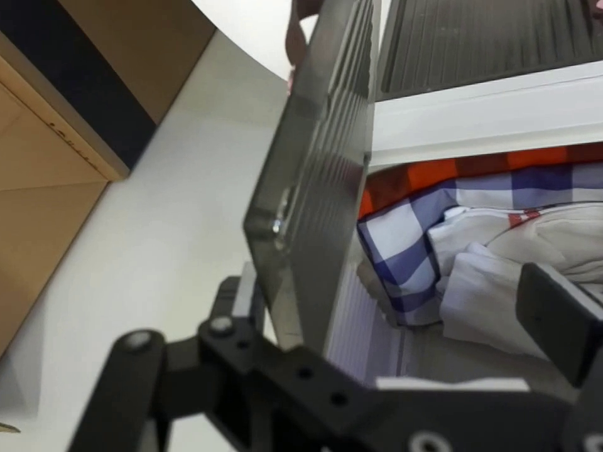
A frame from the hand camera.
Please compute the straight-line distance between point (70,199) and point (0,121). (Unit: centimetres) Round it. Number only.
20
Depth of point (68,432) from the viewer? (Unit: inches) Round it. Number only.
29
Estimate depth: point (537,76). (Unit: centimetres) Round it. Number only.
35
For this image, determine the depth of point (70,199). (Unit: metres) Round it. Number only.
1.03
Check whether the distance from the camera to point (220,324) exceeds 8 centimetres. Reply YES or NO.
YES.
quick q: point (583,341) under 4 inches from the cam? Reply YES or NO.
NO.
